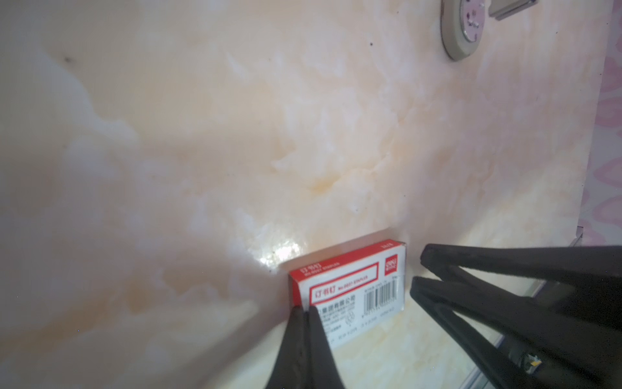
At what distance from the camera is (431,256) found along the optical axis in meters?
0.13

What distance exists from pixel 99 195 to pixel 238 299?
0.185ft

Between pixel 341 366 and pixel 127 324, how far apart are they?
0.11 meters

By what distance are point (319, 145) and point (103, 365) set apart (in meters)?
0.10

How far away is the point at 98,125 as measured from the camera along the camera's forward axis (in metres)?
0.06

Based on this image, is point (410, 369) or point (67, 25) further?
point (410, 369)

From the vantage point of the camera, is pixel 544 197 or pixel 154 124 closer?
pixel 154 124

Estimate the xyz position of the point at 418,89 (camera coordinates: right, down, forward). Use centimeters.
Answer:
(6.9, -5.8, 13.0)

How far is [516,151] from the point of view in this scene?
0.22 metres

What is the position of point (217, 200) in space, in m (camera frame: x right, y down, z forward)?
(-0.031, 0.002, 0.079)

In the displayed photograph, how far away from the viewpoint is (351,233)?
11.6cm

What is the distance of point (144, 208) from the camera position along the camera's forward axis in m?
0.07

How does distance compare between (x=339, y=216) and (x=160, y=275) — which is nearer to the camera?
(x=160, y=275)

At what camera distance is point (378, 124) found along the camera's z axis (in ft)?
0.38

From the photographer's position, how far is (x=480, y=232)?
0.20 metres

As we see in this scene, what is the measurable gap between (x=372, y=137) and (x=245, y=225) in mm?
77

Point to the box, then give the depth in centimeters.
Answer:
[350,282], 10.5 centimeters

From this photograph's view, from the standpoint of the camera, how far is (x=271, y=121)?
8.6 centimetres
